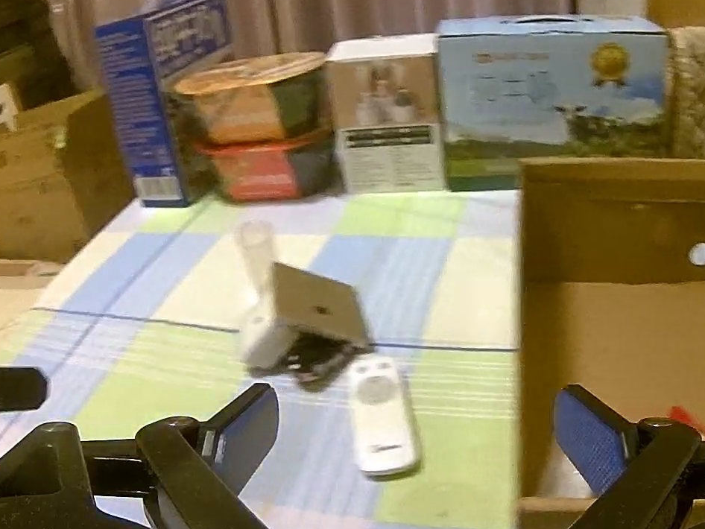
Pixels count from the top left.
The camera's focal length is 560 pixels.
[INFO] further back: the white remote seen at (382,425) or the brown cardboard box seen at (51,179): brown cardboard box
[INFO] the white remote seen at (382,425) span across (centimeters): 4.3
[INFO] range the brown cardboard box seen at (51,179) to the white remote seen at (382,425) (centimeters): 120.8
